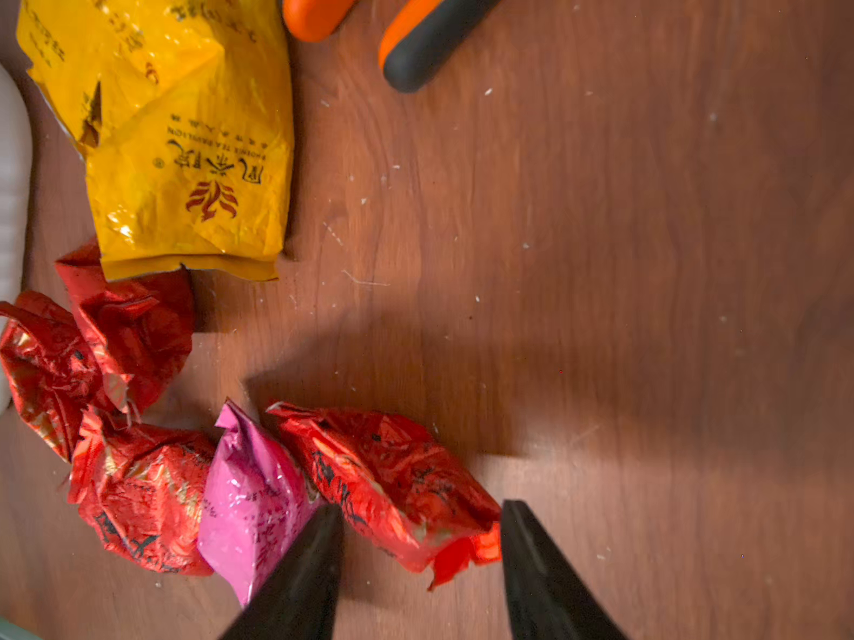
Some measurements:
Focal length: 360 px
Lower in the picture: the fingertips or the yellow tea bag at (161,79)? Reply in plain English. In the picture, the fingertips appear lower than the yellow tea bag at (161,79).
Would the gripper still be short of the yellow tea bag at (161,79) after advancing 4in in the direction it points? no
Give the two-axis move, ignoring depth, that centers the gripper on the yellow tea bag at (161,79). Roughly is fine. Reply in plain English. Adjust 3in to the left and 4in up.
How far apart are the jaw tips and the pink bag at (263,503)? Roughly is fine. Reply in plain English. approx 2in
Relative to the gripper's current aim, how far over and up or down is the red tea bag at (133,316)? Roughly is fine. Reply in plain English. 4in to the left and 1in up in the gripper frame.
